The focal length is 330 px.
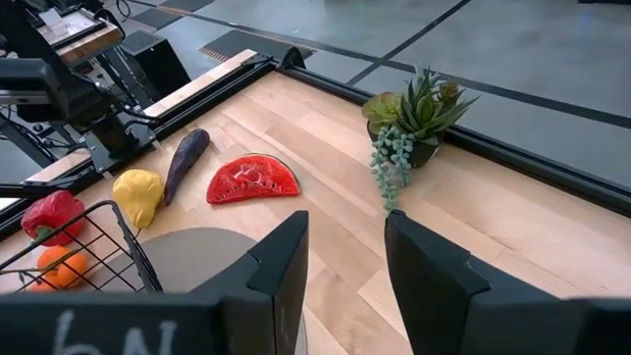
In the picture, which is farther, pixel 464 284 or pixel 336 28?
pixel 336 28

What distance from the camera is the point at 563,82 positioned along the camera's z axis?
69.44 inches

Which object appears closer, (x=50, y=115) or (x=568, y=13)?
(x=50, y=115)

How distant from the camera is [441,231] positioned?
38.1 cm

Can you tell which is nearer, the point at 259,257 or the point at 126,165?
the point at 259,257

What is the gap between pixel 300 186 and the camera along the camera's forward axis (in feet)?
1.630

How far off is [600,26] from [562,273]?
2546 millimetres

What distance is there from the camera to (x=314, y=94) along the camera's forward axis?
0.670m

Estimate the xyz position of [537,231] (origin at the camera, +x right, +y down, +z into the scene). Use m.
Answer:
(0.241, 0.058, 0.351)

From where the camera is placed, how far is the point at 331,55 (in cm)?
271.8

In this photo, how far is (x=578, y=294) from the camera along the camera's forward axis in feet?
0.982

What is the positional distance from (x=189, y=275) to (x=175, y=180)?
7.99 inches

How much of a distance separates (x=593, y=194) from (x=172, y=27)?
5.224m

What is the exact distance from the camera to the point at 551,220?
35.5 centimetres

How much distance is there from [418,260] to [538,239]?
0.343 m

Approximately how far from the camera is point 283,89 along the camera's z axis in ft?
2.365

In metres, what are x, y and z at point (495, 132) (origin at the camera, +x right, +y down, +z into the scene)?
(0.911, -0.229, 1.635)

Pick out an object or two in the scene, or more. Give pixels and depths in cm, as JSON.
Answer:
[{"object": "watermelon slice", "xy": [253, 180], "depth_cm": 49.5}, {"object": "purple eggplant", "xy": [186, 153], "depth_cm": 60.0}]
